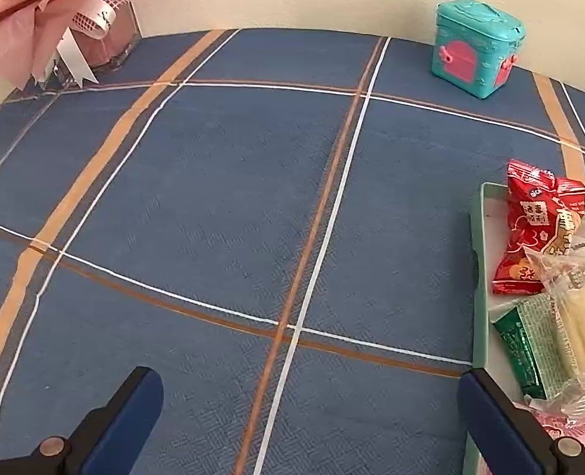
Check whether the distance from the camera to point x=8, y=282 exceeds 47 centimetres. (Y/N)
N
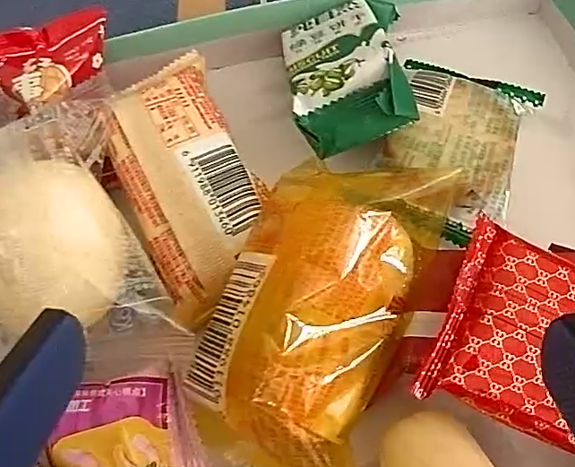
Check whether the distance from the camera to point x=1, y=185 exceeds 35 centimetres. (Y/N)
N
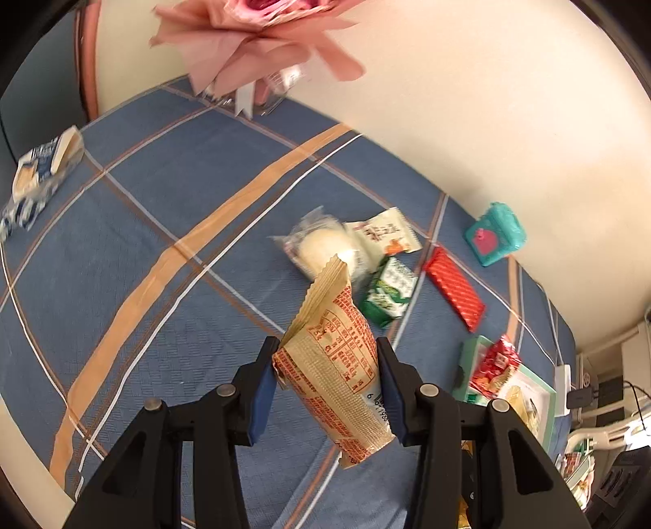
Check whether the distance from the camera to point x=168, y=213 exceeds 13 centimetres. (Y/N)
Y
